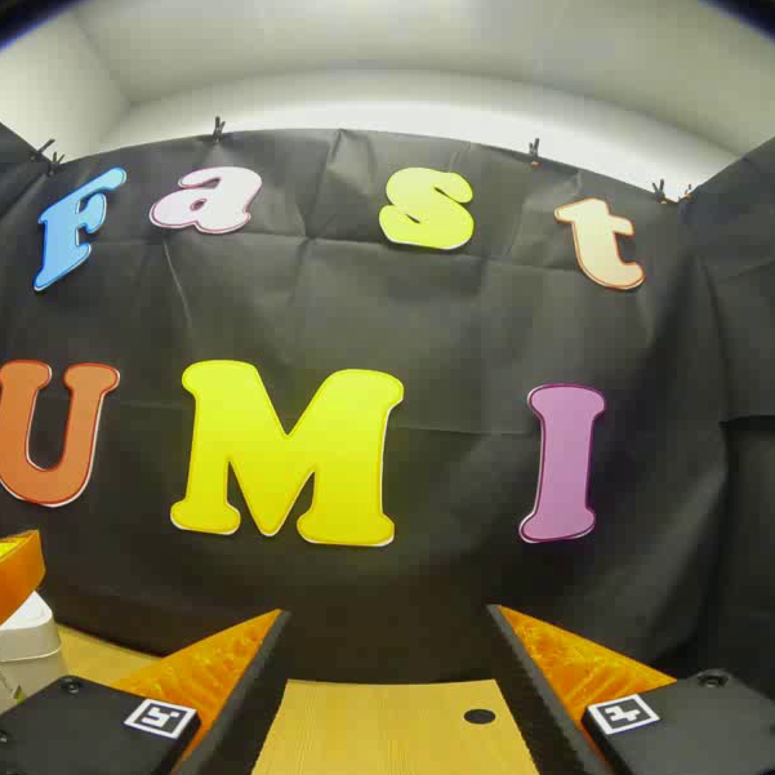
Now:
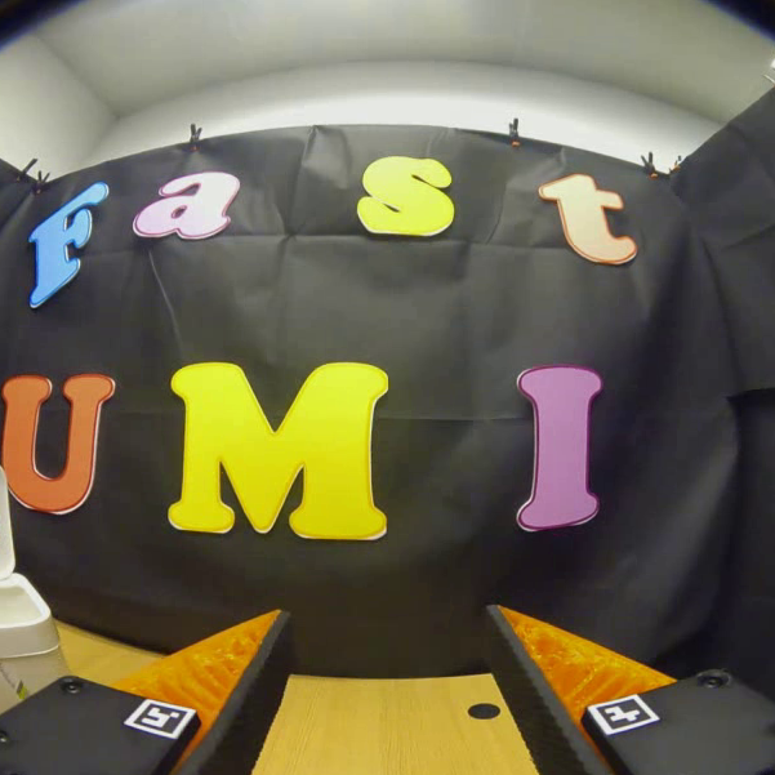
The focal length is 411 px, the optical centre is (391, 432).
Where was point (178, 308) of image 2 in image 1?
[192, 303]
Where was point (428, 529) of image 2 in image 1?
[433, 537]
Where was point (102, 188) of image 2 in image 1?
[119, 174]
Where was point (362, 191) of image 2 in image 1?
[385, 199]
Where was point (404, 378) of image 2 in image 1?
[418, 388]
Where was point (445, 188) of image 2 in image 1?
[466, 203]
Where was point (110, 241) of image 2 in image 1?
[124, 229]
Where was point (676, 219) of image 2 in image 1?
[682, 248]
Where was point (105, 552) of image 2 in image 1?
[99, 549]
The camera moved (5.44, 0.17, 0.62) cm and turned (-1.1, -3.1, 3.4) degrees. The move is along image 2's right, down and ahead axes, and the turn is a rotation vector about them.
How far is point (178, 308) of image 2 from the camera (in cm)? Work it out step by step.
Match in image 1: (192, 303)
Lens distortion: too large to triangulate
Estimated depth ≈ 64.7 cm
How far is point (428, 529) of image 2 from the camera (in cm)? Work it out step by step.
Match in image 1: (433, 537)
Lens distortion: too large to triangulate
Estimated depth ≈ 62.9 cm
